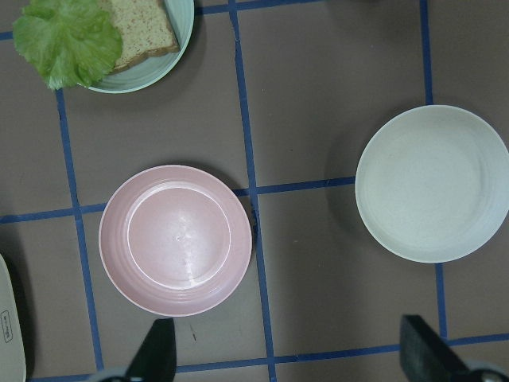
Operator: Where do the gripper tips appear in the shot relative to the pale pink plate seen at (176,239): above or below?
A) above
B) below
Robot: B) below
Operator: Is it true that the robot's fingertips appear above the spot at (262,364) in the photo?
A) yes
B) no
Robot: A) yes
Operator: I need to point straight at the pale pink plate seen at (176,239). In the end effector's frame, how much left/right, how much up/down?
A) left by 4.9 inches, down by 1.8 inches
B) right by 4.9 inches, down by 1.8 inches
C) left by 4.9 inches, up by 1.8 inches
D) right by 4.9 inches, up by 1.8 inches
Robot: A) left by 4.9 inches, down by 1.8 inches
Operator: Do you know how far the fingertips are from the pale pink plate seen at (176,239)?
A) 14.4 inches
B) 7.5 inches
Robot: A) 14.4 inches
